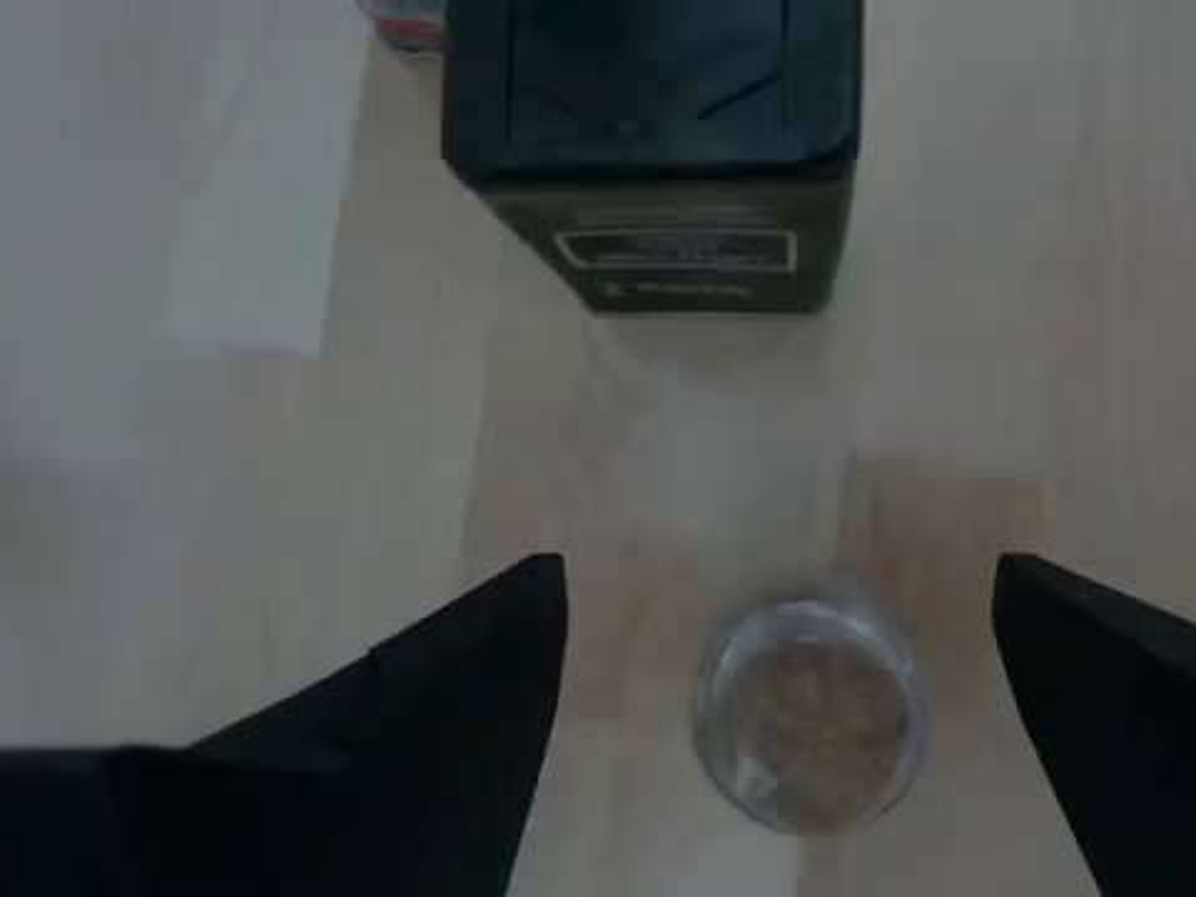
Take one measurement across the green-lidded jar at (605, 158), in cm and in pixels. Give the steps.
True size ≈ 5.6 cm
Edges: (447, 158), (855, 158)
Apparent size = 855 − 447 = 408 px
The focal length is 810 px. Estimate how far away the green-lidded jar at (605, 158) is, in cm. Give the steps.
Depth = focal length × true size / apparent size = 810 × 5.6 / 408 = 11.1 cm
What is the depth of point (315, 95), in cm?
20.8
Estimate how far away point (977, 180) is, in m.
0.189
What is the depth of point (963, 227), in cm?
18.9
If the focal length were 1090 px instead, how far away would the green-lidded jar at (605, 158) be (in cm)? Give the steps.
Depth = focal length × true size / apparent size = 1090 × 5.6 / 408 = 15.0 cm
